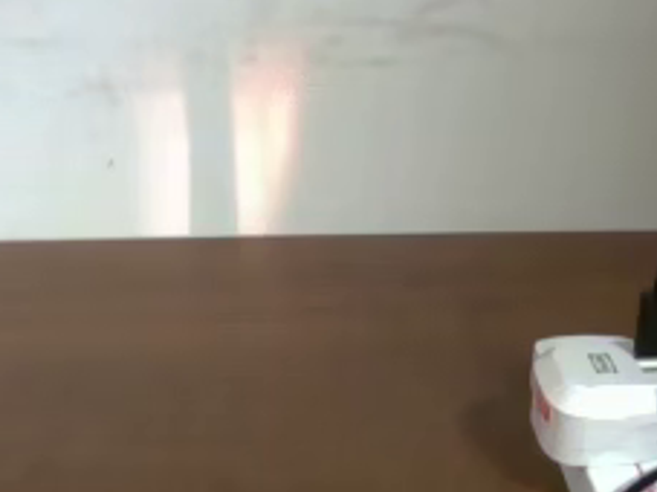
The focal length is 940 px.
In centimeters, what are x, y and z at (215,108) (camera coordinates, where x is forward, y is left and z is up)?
(59.3, 6.7, 8.2)

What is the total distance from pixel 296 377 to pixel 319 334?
0.044m

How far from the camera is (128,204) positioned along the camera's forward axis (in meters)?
0.617

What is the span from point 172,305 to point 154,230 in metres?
0.097

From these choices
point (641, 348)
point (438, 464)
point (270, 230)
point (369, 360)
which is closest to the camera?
point (641, 348)

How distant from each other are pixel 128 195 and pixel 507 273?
24.5cm

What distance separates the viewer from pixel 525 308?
53.3 cm

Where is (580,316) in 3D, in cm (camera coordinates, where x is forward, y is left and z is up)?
(52.5, -14.4, -4.1)

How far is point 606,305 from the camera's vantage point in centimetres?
53.6

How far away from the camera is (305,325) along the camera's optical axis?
51.8cm

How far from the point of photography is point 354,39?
1.901 feet

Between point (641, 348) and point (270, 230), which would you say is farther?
point (270, 230)

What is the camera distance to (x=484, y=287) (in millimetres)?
557

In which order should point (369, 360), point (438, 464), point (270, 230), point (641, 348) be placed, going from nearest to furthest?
point (641, 348) < point (438, 464) < point (369, 360) < point (270, 230)

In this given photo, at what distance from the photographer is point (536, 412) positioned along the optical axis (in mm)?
373

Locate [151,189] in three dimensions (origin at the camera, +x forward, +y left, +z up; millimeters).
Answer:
(614, 111, 34)

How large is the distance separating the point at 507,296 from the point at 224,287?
16.7cm

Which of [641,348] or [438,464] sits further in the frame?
[438,464]

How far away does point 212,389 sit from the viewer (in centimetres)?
45.9

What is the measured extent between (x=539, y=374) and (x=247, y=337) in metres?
0.187

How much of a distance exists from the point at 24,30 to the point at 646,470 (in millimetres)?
427

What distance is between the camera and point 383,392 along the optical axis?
1.488 feet
